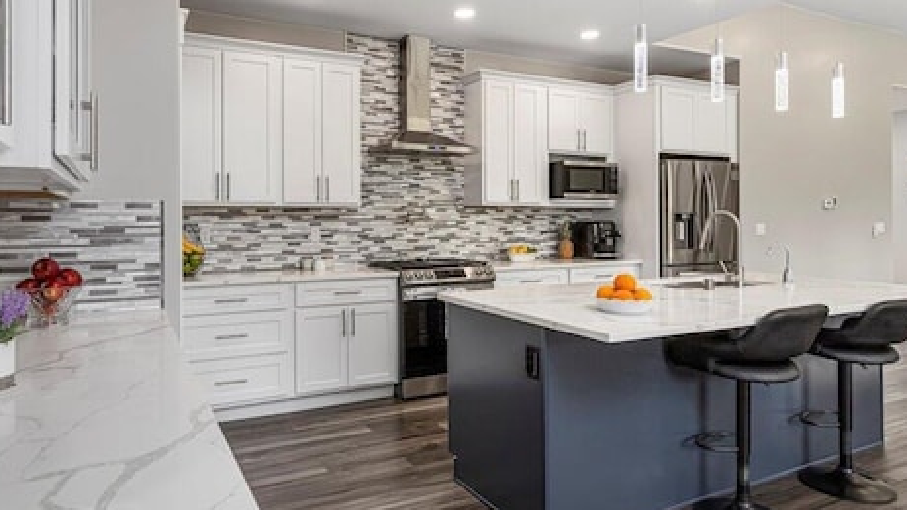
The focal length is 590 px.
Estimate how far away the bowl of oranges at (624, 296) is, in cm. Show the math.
Edges: (595, 293), (653, 293)
Physical size: about 21.9 cm
Size in the image = 653 - 595 = 58 px
Distance from the camera = focal length * physical size / size in the image = 590 * 21.9 / 58 = 222.8 cm
